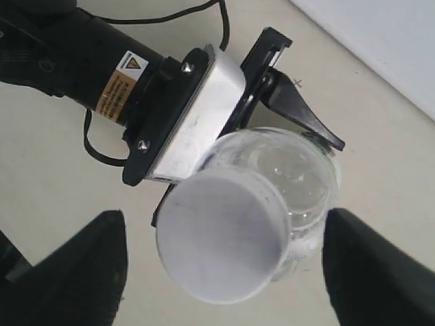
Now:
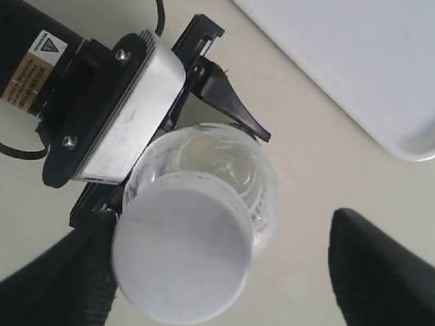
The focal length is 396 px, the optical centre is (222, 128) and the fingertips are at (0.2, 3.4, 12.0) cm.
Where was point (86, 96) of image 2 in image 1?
[159, 105]
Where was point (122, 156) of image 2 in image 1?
[187, 159]
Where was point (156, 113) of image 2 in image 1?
[218, 119]
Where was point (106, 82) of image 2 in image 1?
[175, 92]
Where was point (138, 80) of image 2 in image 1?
[200, 88]
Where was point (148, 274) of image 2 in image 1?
[186, 252]
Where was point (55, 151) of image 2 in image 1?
[133, 154]
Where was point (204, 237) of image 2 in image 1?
[235, 223]
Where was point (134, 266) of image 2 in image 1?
[175, 243]
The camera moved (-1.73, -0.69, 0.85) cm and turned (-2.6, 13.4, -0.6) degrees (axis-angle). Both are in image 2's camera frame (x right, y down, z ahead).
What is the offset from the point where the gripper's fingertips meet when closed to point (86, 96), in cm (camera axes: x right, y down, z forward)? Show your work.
Same point in image 1: (159, 105)
Lens distortion: small
Without the rotation = (159, 105) rotated by (2.6, -13.4, 0.6) degrees = (58, 83)
Shift in x = 58 − 86 = -28 px
Pixels from centre = 58 − 222 = -164 px
Depth = (focal length × move right − pixels from centre × move ahead) ÷ shift = (396 × (-1.73) − (-164) × 0.85) ÷ (-28) = (-685.08 − (-139.4)) ÷ (-28) = -545.68 ÷ (-28) = 19.5 cm
Right of the camera = (x − centre x) × depth ÷ focal length = (86 − 222) × 19.5 ÷ 396 = -6.7 cm
Down from the camera = (y − centre y) × depth ÷ focal length = (96 − 128) × 19.5 ÷ 396 = -1.6 cm
Offset = (right, down, depth) − fingertips = (-6.7, -1.6, 19.5) − (0.2, 3.4, 12.0) = (-6.9, -5.0, 7.5) cm
Is that point where the fingertips would close? no
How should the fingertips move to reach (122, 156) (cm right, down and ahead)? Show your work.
Same point in image 1: (187, 159)
Lens distortion: small
Without the rotation = (187, 159) rotated by (2.6, -13.4, 0.6) degrees = (90, 141)
Shift in x = 90 − 122 = -32 px
Pixels from centre = 90 − 222 = -132 px
Depth = (focal length × move right − pixels from centre × move ahead) ÷ shift = (396 × (-1.73) − (-132) × 0.85) ÷ (-32) = (-685.08 − (-112.2)) ÷ (-32) = -572.88 ÷ (-32) = 17.9 cm
Right of the camera = (x − centre x) × depth ÷ focal length = (122 − 222) × 17.9 ÷ 396 = -4.5 cm
Down from the camera = (y − centre y) × depth ÷ focal length = (156 − 128) × 17.9 ÷ 396 = 1.3 cm
Offset = (right, down, depth) − fingertips = (-4.5, 1.3, 17.9) − (0.2, 3.4, 12.0) = (-4.7, -2.1, 5.9) cm
Is that point where the fingertips would close? no
